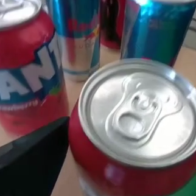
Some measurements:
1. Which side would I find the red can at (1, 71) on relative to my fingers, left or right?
left
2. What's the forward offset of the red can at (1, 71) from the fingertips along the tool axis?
around 1.8 centimetres
